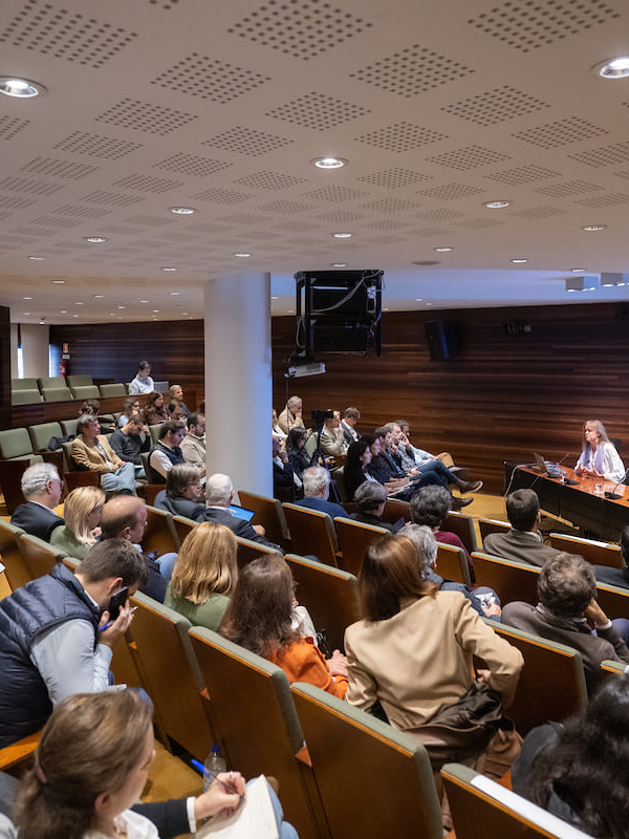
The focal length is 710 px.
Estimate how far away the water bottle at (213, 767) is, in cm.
219.7
